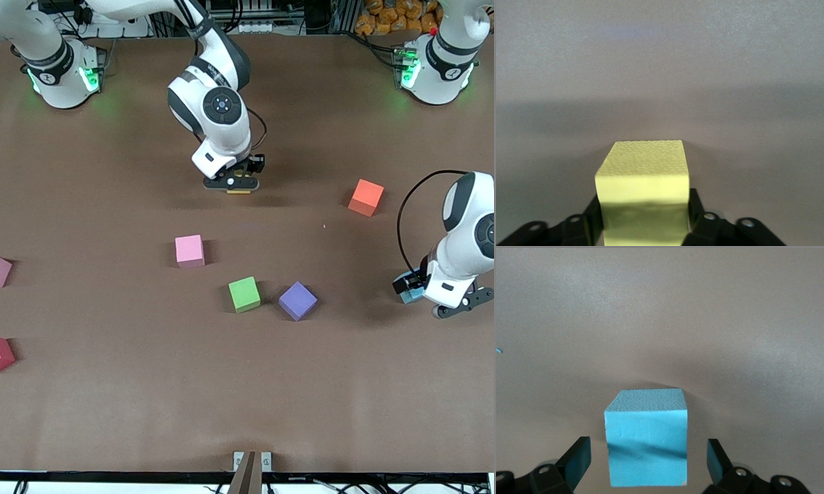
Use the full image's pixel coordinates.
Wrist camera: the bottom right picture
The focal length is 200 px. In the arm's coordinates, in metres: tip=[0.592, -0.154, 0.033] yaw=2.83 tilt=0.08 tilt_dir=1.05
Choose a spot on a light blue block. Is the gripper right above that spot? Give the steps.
Light blue block: at (647, 441)
Going straight down, the gripper lands at: (649, 448)
Error right in the picture ≈ 0.001 m
Error up in the picture ≈ 0.018 m
Picture right, in the arm's axes = (cos(yaw), sin(yaw)) = (cos(2.83), sin(2.83)) = (-0.952, 0.307)
Picture up, in the arm's axes = (-sin(yaw), cos(yaw)) = (-0.307, -0.952)
Move = error right · picture right + error up · picture up = 0.001 · (-0.952, 0.307) + 0.018 · (-0.307, -0.952) = (-0.006, -0.017) m
Target = tip + move = (0.592, -0.154) + (-0.006, -0.017) = (0.586, -0.171) m
Distance to move = √((-0.006)² + (-0.017)²) = 0.018 m
Lined up (within 0.02 m)? 0.018 < 0.02, so yes
